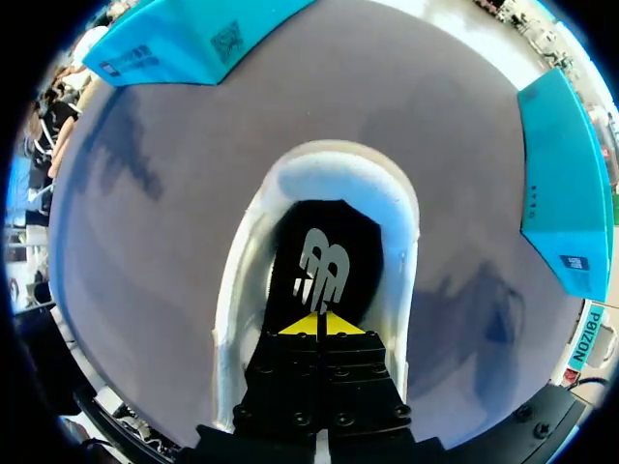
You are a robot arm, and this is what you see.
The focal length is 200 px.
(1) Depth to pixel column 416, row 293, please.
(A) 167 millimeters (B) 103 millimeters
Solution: A
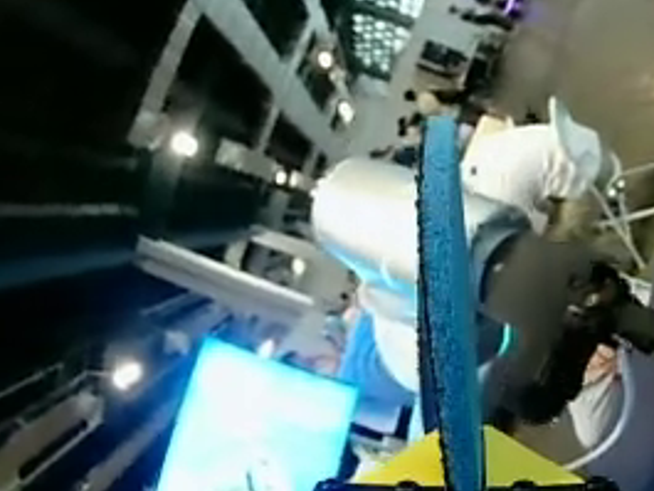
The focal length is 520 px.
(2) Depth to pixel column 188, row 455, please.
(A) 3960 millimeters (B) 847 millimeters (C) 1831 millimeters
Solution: C
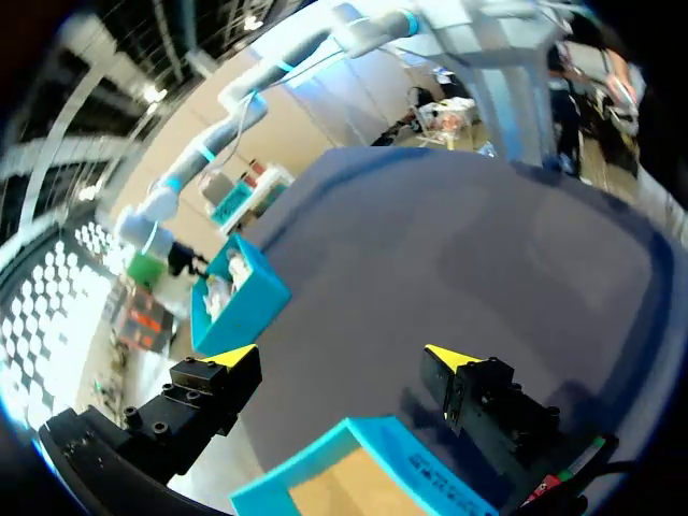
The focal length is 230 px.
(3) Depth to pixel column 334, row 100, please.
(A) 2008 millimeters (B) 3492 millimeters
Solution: A
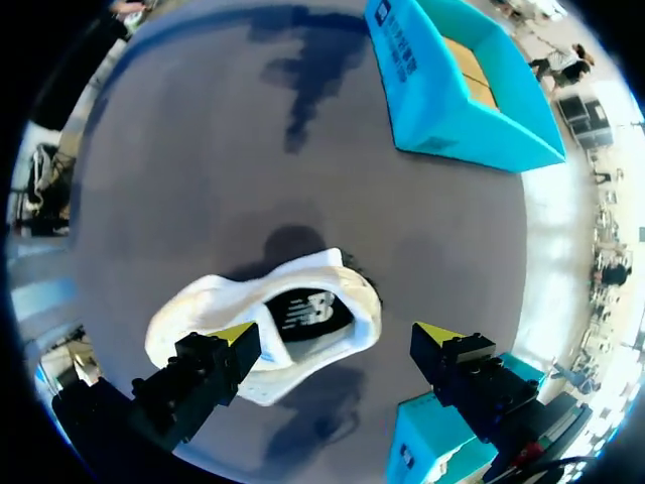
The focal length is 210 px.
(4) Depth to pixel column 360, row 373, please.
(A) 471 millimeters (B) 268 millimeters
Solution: B
